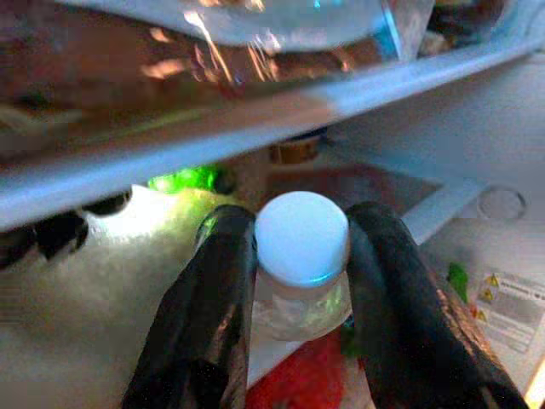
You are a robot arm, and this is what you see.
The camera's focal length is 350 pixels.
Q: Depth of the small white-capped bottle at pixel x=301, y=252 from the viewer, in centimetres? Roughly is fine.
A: 9 centimetres or so.
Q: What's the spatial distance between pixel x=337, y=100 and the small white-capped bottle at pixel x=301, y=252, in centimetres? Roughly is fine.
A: About 10 centimetres.
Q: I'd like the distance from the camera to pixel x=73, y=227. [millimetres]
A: I'd estimate 325 millimetres.
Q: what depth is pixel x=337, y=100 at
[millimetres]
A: About 163 millimetres from the camera.
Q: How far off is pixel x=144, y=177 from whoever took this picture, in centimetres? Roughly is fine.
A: Around 11 centimetres.
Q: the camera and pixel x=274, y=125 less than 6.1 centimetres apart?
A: no
